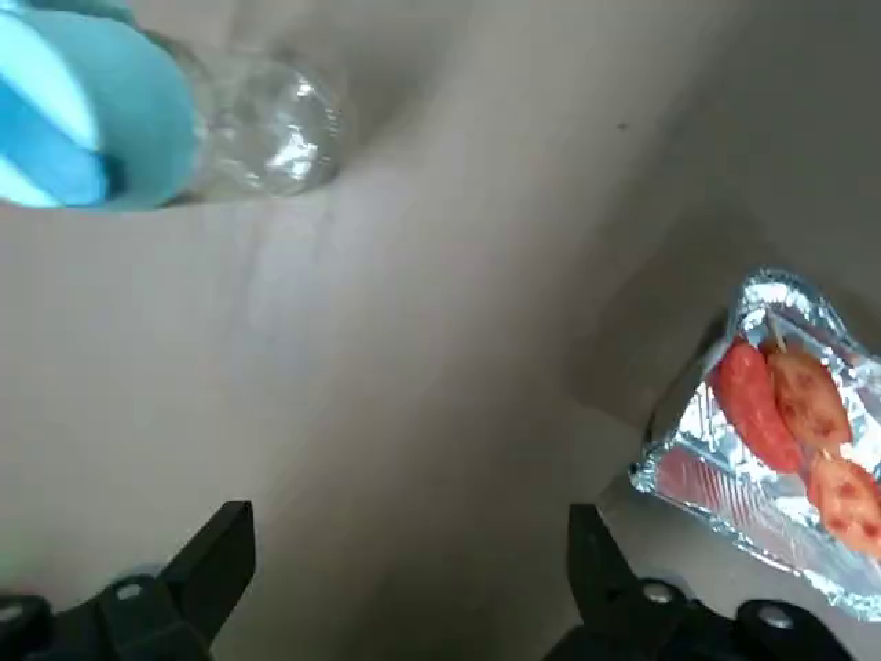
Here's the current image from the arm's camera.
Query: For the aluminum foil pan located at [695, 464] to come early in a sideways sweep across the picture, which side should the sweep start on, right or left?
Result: right
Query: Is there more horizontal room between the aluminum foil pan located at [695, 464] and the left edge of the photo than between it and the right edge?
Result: yes
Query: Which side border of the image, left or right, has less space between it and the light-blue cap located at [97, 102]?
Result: left
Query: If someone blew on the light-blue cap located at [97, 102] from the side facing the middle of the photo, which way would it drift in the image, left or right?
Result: left
